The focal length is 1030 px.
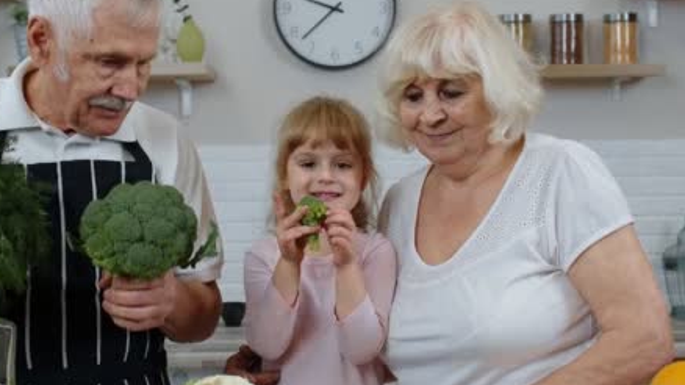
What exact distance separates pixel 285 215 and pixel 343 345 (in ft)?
0.97

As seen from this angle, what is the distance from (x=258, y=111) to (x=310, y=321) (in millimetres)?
2005

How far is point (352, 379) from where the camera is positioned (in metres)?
2.02

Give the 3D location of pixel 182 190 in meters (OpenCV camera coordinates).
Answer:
(-0.32, 0.00, 2.07)

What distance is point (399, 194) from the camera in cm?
211

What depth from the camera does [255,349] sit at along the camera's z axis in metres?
2.05

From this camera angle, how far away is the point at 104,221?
164 cm

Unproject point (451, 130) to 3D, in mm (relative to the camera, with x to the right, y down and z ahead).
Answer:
(198, -113, 1874)

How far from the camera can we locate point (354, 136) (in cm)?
215

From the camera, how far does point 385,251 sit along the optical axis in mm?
2015

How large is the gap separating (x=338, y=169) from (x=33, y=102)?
626 mm

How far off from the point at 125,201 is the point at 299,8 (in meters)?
2.40

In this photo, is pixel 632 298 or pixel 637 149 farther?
pixel 637 149

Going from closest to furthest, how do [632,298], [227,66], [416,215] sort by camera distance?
[632,298]
[416,215]
[227,66]

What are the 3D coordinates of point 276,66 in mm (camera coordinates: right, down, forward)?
(-257, -487, 3964)

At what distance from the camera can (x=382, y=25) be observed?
156 inches

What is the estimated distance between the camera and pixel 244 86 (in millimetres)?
3971

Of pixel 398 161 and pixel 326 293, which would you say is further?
pixel 398 161

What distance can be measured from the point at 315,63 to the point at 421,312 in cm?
219

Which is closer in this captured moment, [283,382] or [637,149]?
[283,382]

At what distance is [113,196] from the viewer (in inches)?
66.3

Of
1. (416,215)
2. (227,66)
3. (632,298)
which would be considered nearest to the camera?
(632,298)

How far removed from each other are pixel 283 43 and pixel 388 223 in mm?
1968
